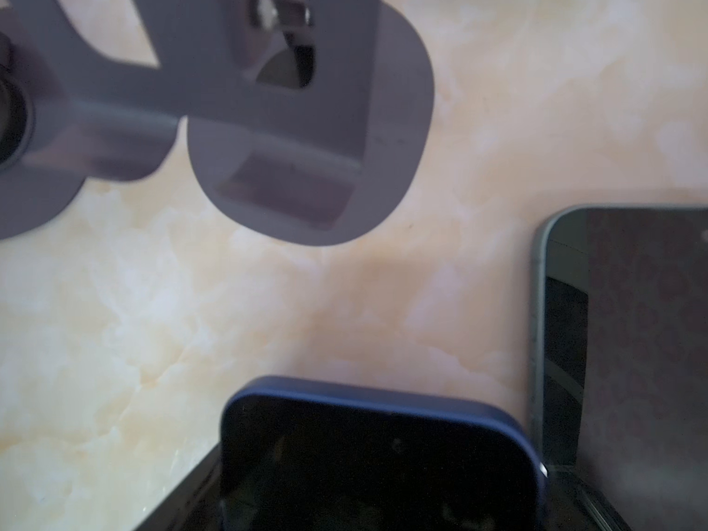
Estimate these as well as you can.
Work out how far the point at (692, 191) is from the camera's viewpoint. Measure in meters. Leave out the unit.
0.09
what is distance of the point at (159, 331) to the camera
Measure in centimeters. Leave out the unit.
11
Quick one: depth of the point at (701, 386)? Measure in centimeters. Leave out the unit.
8
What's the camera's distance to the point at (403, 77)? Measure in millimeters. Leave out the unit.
104
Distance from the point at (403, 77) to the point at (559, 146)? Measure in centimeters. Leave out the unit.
5
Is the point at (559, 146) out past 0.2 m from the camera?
no
